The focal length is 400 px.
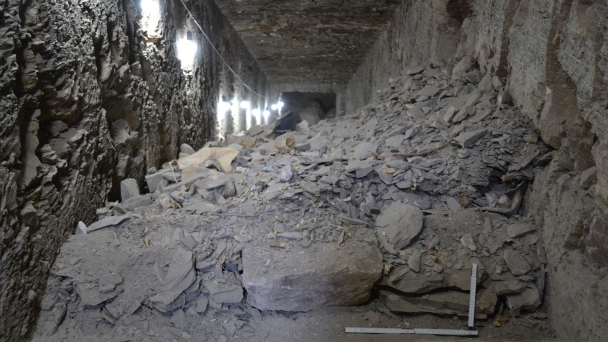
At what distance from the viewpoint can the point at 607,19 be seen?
2.57 meters

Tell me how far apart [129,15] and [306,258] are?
331cm

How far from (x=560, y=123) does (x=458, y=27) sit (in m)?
2.65

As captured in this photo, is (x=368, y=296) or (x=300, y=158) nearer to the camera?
(x=368, y=296)

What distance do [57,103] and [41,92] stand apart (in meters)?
0.19

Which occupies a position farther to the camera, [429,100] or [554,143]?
[429,100]

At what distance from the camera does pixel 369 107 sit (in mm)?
6164

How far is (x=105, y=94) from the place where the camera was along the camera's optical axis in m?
3.88

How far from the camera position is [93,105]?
3629 mm

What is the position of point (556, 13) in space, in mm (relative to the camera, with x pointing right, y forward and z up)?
(1954, 3078, 1217)

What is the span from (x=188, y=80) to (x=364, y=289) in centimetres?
447

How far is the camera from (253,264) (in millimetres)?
3205

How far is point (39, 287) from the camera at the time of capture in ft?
9.59

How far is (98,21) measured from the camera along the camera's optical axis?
12.1 feet

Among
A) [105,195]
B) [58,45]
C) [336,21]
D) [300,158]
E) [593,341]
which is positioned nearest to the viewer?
[593,341]

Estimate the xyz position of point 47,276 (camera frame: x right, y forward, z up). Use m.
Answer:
(-1.95, 3.03, -0.80)

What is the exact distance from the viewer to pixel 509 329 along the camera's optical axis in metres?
3.15

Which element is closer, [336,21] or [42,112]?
[42,112]

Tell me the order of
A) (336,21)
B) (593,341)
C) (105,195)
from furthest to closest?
(336,21) → (105,195) → (593,341)

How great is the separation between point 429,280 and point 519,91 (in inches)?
77.1

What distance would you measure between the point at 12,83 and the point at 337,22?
6.44m

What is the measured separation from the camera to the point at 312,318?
127 inches

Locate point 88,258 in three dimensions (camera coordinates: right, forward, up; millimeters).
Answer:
(-1731, 3195, -703)
